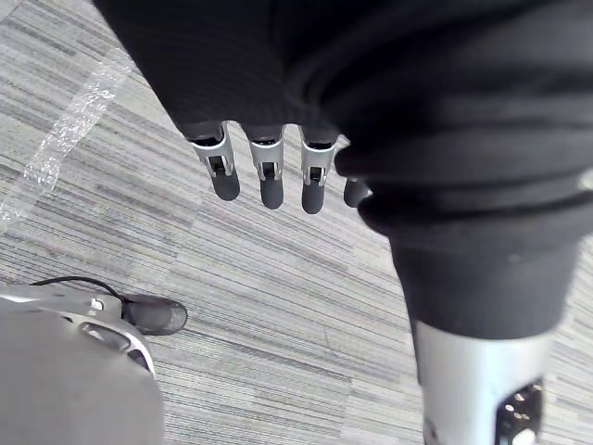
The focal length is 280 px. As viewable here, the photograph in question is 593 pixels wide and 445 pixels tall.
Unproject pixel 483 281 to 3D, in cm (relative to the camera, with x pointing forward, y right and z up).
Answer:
(6.8, 4.3, -1.2)

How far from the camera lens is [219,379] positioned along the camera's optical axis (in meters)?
0.56

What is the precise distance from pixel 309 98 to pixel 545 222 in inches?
2.38

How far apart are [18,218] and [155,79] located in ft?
1.91

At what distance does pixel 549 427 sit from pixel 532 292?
1.36 meters

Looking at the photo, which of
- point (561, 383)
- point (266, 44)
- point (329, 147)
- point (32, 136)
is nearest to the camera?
point (266, 44)

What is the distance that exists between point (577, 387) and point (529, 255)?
5.069 ft

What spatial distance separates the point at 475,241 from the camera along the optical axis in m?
0.06

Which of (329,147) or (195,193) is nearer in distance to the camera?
(329,147)

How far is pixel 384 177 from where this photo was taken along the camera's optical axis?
0.07 metres

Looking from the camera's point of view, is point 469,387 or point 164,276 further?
point 164,276

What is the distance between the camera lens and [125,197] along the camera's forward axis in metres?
0.54

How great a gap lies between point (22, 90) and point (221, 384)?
0.64m

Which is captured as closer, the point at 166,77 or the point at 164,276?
the point at 166,77

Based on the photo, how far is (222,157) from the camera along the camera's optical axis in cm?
14.3

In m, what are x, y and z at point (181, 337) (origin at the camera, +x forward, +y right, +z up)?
(0.544, -0.234, -0.200)

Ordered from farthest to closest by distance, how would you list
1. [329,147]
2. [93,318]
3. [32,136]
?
1. [32,136]
2. [93,318]
3. [329,147]

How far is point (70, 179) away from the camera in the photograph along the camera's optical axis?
508 mm

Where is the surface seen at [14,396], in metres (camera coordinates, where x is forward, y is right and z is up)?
(0.127, -0.132, -0.074)

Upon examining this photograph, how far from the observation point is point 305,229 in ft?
2.18

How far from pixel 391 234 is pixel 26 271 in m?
0.63

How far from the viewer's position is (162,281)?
1.776 ft

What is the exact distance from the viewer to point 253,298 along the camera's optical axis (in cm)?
60.0
